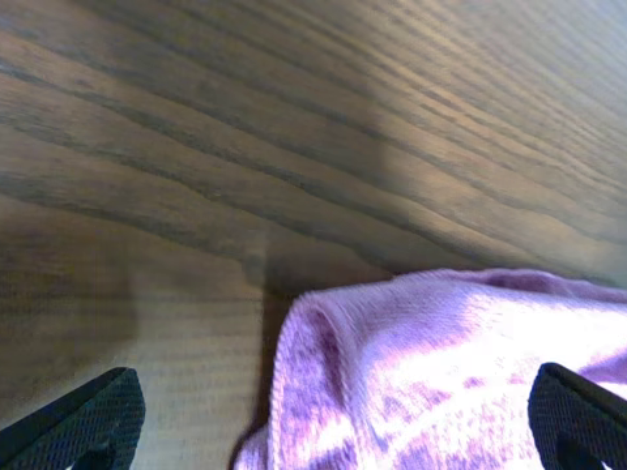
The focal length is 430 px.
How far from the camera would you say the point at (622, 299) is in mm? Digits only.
272
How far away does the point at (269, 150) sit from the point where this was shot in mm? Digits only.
133
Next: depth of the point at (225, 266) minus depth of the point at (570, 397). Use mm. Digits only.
53
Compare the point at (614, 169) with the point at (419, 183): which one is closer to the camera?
point at (419, 183)
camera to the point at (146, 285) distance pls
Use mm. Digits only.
116
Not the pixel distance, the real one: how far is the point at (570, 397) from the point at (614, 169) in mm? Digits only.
261
